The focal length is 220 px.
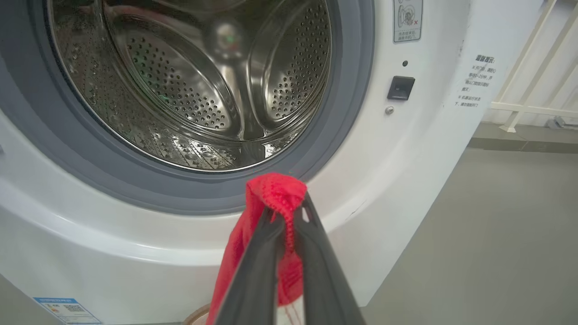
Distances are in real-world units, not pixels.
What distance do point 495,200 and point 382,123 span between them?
3.294 ft

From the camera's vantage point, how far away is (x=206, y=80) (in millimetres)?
527

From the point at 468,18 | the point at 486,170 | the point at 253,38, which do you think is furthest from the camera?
the point at 486,170

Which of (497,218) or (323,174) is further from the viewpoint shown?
(497,218)

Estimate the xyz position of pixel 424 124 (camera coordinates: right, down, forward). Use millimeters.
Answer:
(140, -55, 227)

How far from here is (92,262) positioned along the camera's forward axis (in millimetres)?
283

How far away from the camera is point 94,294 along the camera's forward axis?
32.8 cm

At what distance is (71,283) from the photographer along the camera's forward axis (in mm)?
305

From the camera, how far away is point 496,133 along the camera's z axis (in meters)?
1.271

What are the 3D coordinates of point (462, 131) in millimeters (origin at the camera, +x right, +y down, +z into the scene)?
(185, -49, 231)

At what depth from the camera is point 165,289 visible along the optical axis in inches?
13.25

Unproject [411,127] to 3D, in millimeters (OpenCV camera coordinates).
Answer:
(132, -53, 237)

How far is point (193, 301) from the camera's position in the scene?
0.370 m

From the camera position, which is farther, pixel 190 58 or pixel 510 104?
pixel 510 104

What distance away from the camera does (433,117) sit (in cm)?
22.0

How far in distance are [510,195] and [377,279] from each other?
3.102 ft

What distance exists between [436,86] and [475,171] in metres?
1.144

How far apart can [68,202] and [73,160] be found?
0.063 meters

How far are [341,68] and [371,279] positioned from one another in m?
0.370

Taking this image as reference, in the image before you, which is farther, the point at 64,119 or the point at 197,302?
the point at 197,302

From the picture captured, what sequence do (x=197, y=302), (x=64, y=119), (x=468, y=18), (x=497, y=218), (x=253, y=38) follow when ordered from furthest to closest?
(x=497, y=218), (x=253, y=38), (x=197, y=302), (x=64, y=119), (x=468, y=18)

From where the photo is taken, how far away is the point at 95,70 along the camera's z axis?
412mm

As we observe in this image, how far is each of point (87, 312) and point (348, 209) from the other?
474 mm
